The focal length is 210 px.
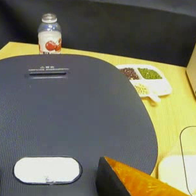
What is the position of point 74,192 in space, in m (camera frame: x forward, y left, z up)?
(0.155, 0.015, -0.090)

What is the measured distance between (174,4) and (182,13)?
0.143 ft

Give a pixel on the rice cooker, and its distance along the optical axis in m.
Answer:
[48, 117], 0.212 m

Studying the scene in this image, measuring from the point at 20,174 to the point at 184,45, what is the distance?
29.12 inches

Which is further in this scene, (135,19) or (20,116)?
(135,19)

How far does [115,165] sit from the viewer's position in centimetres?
15.1

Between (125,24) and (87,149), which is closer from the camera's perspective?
(87,149)

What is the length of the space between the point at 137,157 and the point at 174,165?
0.272 m

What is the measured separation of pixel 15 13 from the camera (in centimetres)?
68.6

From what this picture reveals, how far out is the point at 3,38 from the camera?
77.9 centimetres

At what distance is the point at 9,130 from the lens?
0.632ft

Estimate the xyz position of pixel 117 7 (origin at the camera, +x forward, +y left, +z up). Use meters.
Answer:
(0.649, -0.079, 0.348)

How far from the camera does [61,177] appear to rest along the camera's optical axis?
0.537ft

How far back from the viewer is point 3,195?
0.463 feet

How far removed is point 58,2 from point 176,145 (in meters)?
0.636

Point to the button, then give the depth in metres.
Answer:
[47,170], 0.167 metres

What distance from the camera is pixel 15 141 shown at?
0.605ft

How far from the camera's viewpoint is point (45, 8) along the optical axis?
672 mm

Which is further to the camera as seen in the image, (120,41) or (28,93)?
(120,41)
